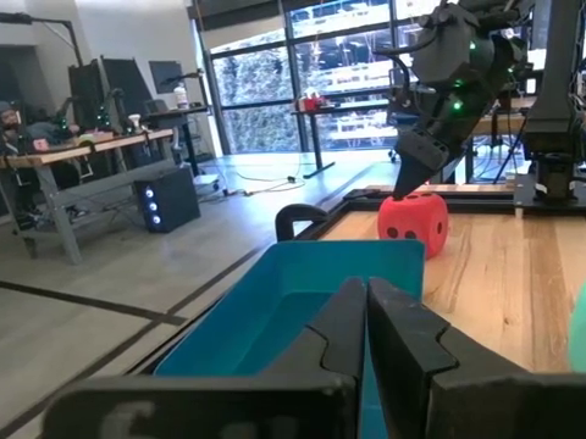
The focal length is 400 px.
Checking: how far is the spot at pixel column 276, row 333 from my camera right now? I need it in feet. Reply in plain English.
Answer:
Somewhere near 1.4 feet.
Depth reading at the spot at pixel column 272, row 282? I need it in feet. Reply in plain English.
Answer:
I'd say 1.6 feet.
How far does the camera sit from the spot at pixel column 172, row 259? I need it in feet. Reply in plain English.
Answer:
It's about 9.9 feet away.
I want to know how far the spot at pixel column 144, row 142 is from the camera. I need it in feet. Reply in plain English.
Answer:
The camera is 11.8 feet from the spot at pixel column 144, row 142.
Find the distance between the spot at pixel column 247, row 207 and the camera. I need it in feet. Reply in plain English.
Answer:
Roughly 13.1 feet from the viewpoint.
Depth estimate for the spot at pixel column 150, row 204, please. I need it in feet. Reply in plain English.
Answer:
That's 11.8 feet.
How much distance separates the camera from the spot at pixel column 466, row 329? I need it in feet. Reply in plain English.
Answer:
Its depth is about 1.2 feet.
